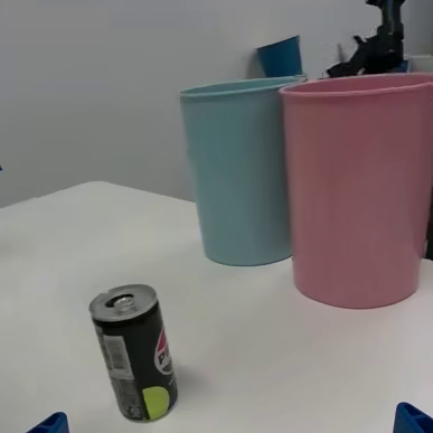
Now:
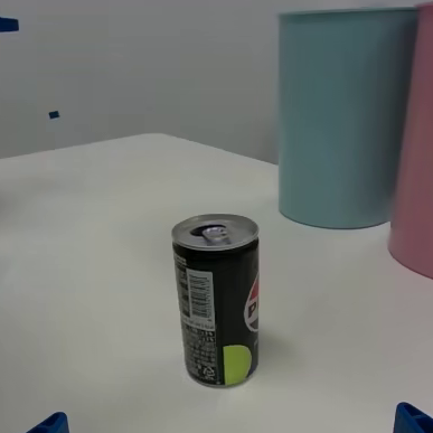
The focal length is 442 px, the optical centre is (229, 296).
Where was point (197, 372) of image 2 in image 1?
[126, 411]
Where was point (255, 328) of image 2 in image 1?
[168, 371]
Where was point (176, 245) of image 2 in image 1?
[93, 318]
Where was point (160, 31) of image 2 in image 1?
[91, 79]
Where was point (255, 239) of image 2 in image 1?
[155, 304]
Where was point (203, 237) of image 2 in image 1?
[114, 308]
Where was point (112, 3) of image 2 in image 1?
[41, 59]
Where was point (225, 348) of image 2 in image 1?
[144, 391]
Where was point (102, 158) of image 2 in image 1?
[44, 213]
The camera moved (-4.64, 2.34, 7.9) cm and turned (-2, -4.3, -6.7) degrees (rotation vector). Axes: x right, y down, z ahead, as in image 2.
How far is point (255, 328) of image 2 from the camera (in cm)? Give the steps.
Match in image 1: (168, 371)
Lens distortion: small
With the camera's turn undone = (168, 371) rotated by (2, 4.3, 6.7) degrees = (194, 349)
Shift in x = 194 − 255 = -61 px
Pixels from centre = 194 − 229 = -35 px
Depth = (focal length × move right − pixels from centre × move ahead) ÷ shift = (442 × (-4.64) − (-35) × 7.9) ÷ (-61) = (-2050.88 − (-276.5)) ÷ (-61) = -1774.38 ÷ (-61) = 29.1 cm
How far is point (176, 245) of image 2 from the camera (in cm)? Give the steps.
Match in image 1: (93, 318)
Lens distortion: small
With the camera's turn undone = (93, 318) rotated by (2, 4.3, 6.7) degrees = (128, 289)
Shift in x = 128 − 176 = -48 px
Pixels from centre = 128 − 229 = -101 px
Depth = (focal length × move right − pixels from centre × move ahead) ÷ shift = (442 × (-4.64) − (-101) × 7.9) ÷ (-48) = (-2050.88 − (-797.9)) ÷ (-48) = -1252.98 ÷ (-48) = 26.1 cm
